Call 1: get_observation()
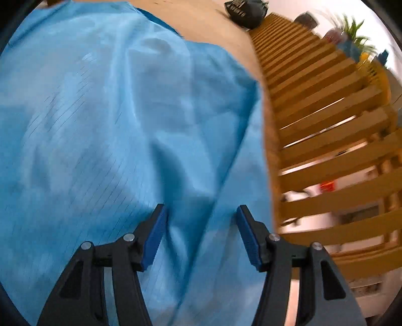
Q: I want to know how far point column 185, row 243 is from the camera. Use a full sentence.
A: The depth of point column 185, row 243 is 108 millimetres.
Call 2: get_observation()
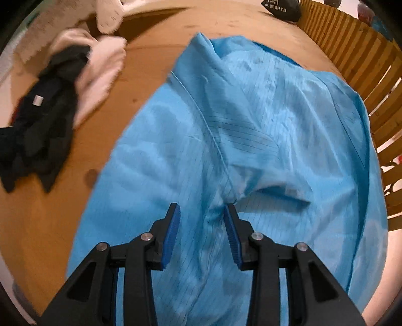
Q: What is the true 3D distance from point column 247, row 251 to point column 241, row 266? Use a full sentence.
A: The segment joining point column 247, row 251 and point column 241, row 266 has a length of 8 millimetres.
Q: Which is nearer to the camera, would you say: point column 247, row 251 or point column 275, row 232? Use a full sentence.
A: Measured from the camera, the closer of point column 247, row 251 and point column 275, row 232 is point column 247, row 251.
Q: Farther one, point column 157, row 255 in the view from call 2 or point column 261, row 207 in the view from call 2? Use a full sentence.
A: Out of point column 157, row 255 in the view from call 2 and point column 261, row 207 in the view from call 2, the one further from the camera is point column 261, row 207 in the view from call 2.
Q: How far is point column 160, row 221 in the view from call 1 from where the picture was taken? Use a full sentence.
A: Measured from the camera, point column 160, row 221 in the view from call 1 is 95 millimetres away.
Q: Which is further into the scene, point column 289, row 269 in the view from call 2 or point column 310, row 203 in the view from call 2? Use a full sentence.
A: In terms of distance to the camera, between point column 289, row 269 in the view from call 2 and point column 310, row 203 in the view from call 2 the larger belongs to point column 310, row 203 in the view from call 2.
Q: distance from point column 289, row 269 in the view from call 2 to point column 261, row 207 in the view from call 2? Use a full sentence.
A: Taking depth into account, point column 289, row 269 in the view from call 2 and point column 261, row 207 in the view from call 2 are 59 millimetres apart.
